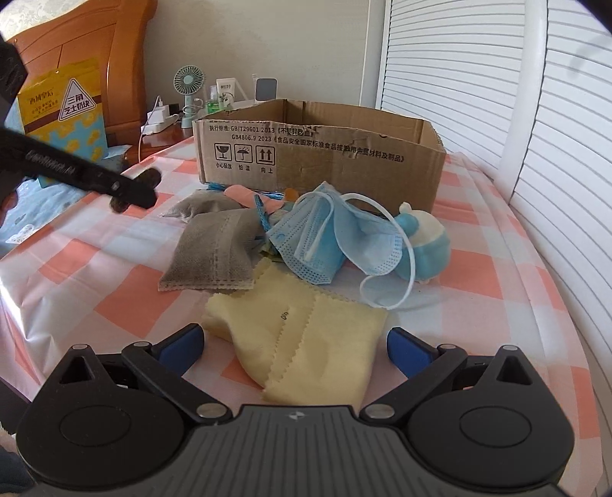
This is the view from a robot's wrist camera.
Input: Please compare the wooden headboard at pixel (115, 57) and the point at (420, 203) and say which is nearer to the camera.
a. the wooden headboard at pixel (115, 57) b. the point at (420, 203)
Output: b
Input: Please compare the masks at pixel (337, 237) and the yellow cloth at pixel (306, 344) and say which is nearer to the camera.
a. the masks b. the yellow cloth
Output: b
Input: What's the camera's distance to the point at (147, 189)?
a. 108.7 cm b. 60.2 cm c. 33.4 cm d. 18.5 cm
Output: d
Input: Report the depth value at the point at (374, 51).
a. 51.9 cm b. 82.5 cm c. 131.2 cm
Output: b
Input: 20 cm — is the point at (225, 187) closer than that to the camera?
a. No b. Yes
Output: a
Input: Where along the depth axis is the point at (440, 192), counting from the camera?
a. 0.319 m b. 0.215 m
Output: a
